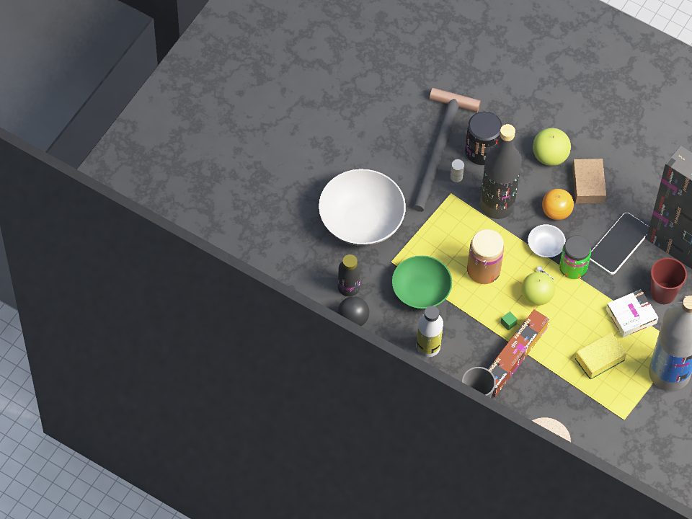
Measure the box at pixel column 631, row 313 to the bowl at pixel column 362, row 207, straight line.
A. 2 ft
B. 3 ft
=> A
